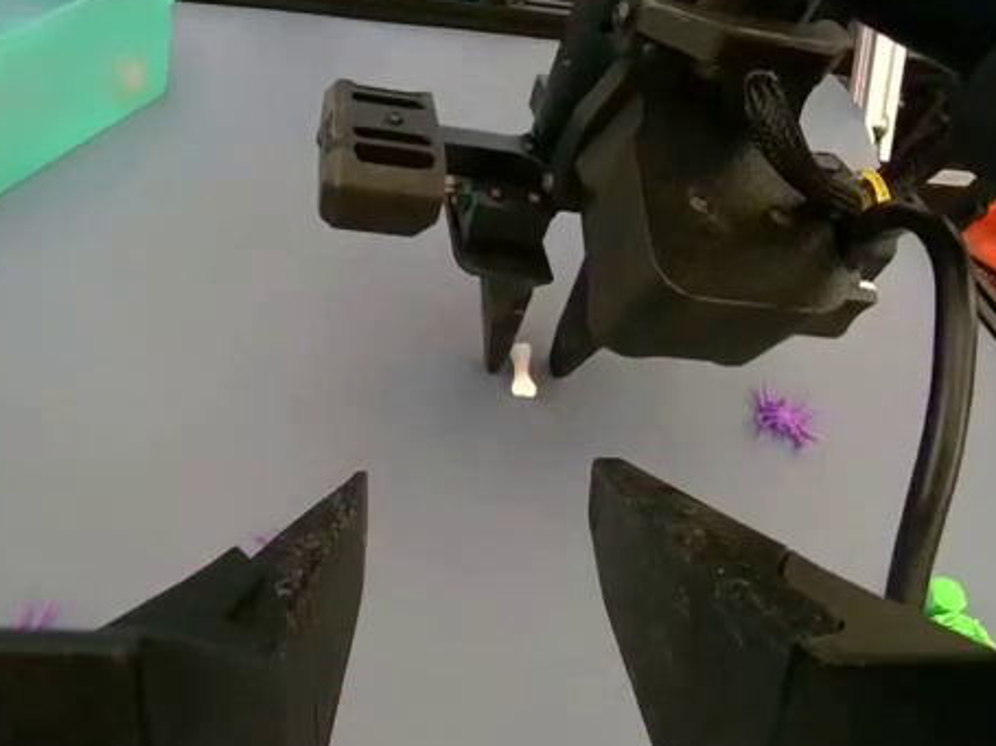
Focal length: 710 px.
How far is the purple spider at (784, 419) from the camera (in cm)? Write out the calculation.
Physical size ≈ 2.4 cm
Edge pixels: (756, 407), (810, 431)
Size in pixels = sqrt((810 - 756)^2 + (431 - 407)^2) = 59 px
Distance from the camera = focal length * physical size / size in pixels = 710 * 2.4 / 59 = 28.9 cm
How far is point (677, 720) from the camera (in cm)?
7.7
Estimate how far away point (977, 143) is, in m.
0.124
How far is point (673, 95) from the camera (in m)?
0.169
